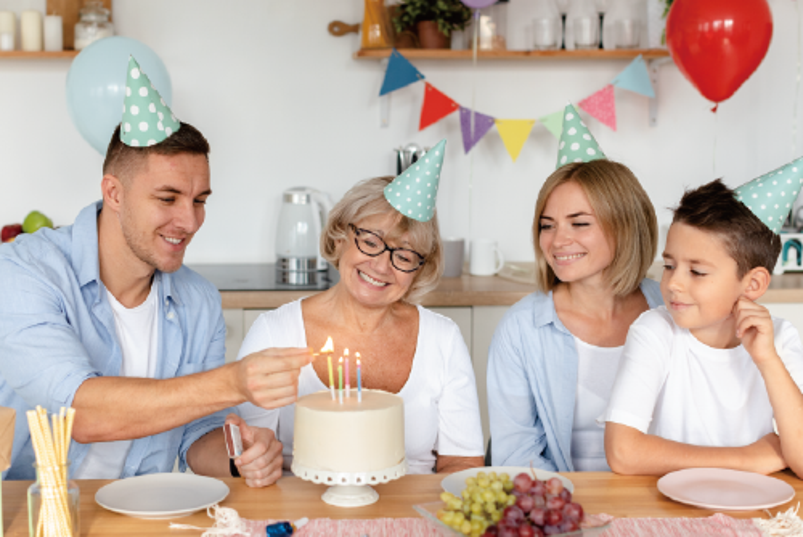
How long would the cake stand be if I held it up to a ruler in m? Just the number.

0.17

How wide does the light blue balloon near (x=108, y=86) measure in m? Just the number.

0.26

what length is the white plate near (x=725, y=489)
Use m. Just the number.

0.21

Does a 0.29 m opening suffice to grasp the white cake across its width? Write 1 for yes and 0 for no.

1

